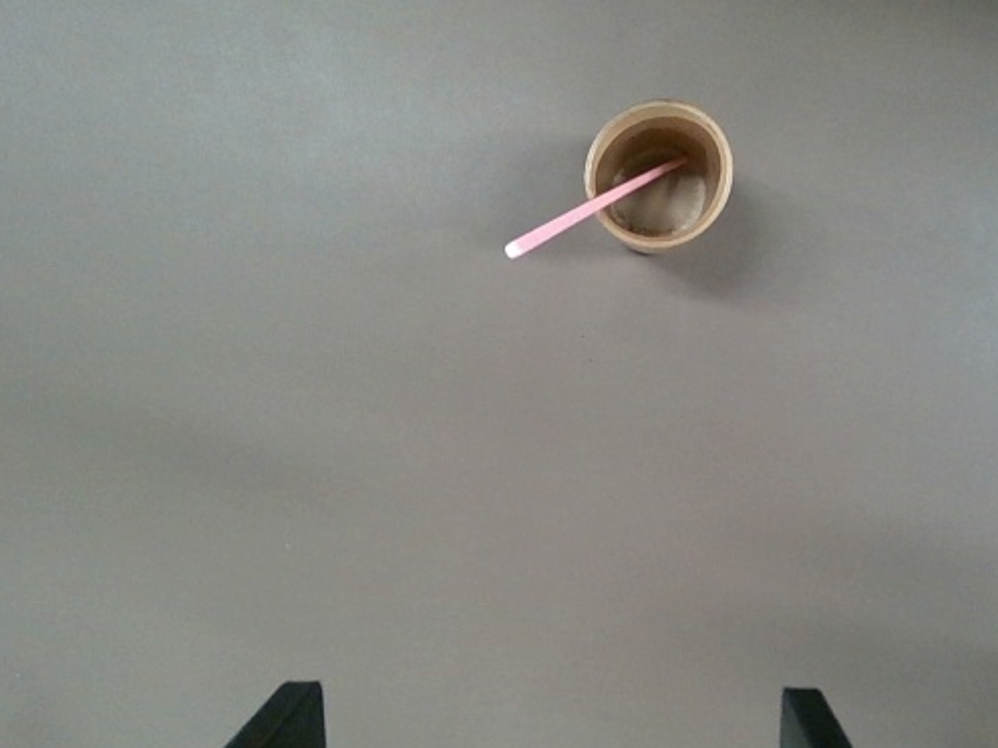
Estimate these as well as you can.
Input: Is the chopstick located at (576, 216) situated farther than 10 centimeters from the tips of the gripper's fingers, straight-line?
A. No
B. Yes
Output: B
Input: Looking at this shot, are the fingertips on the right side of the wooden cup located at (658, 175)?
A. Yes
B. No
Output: B
